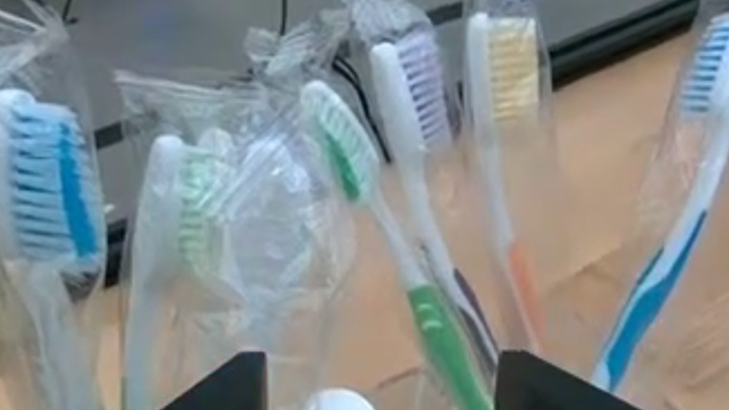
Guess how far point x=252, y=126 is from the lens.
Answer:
134 mm
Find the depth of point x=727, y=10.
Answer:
202 mm
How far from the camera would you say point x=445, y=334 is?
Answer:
207 mm
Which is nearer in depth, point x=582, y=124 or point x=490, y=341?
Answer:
point x=490, y=341
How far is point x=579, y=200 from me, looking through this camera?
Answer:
391 mm
